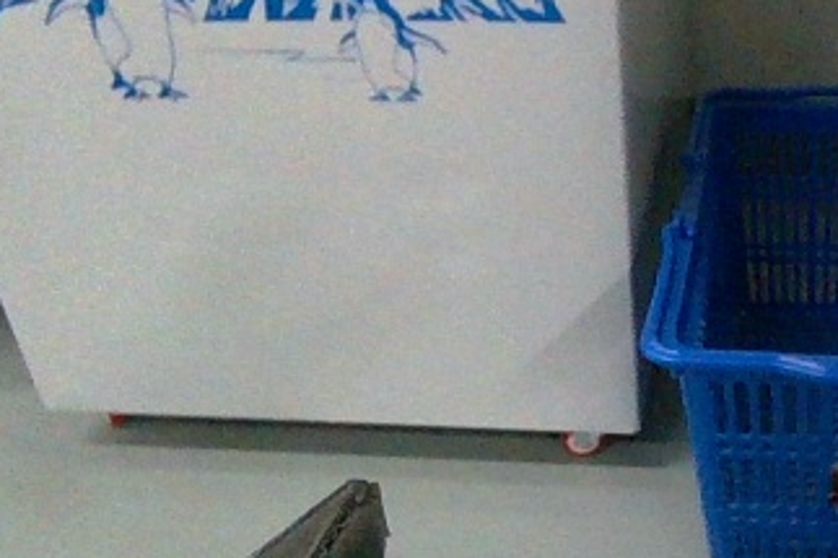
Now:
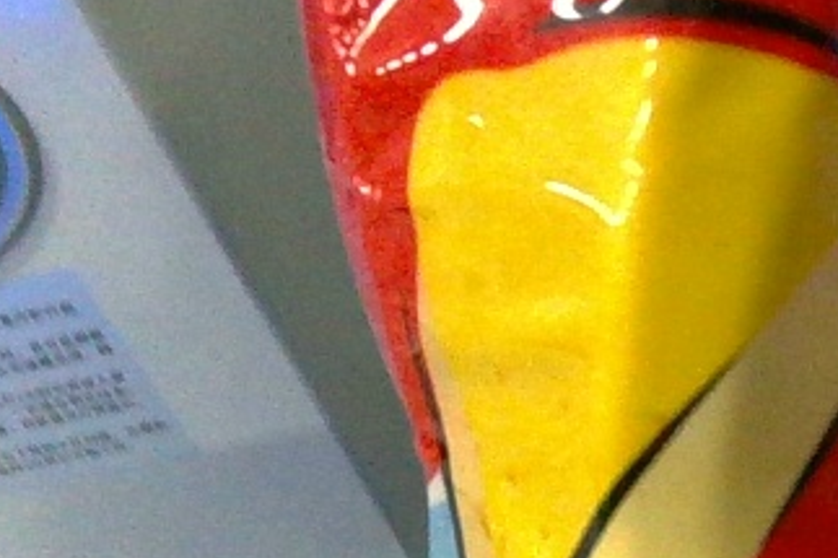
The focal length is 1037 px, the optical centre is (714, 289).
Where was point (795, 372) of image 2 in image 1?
out of view
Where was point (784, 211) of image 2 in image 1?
out of view
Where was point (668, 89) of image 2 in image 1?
out of view
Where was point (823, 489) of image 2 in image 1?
out of view
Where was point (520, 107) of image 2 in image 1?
out of view
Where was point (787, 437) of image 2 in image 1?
out of view
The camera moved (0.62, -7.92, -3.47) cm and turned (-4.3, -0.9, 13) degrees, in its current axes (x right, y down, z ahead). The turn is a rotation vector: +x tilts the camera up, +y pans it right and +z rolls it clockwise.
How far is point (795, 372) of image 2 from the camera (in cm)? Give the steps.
Same point in image 1: out of view, so can't triangulate
Depth ≈ 6.0 cm
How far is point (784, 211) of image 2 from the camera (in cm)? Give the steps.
Same point in image 1: out of view, so can't triangulate
Depth ≈ 5.9 cm
